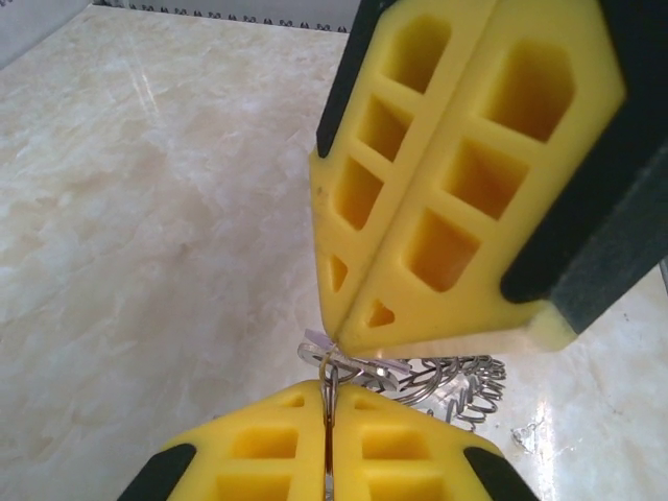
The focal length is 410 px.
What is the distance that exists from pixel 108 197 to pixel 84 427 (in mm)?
198

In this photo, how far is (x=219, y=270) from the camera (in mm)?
311

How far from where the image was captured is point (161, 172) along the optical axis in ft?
1.242

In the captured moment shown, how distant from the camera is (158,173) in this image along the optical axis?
14.87 inches

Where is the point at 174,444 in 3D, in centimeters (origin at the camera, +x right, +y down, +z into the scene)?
(-2.4, 3.0, 6.5)

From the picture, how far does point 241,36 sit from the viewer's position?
537 millimetres

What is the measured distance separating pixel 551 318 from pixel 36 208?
16.36 inches

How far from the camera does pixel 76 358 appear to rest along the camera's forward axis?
10.63 inches

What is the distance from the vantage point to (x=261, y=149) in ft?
1.299

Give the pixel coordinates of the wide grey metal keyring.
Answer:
(438,379)

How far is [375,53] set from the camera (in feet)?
0.222

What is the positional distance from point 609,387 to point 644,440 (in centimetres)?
3.2

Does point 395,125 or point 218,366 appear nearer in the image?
point 395,125

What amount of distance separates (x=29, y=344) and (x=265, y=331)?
161mm

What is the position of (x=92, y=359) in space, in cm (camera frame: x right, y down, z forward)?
(-15.5, 7.0, 27.0)

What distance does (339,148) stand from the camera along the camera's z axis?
7.4cm

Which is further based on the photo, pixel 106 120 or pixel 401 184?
pixel 106 120

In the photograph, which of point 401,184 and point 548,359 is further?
point 548,359
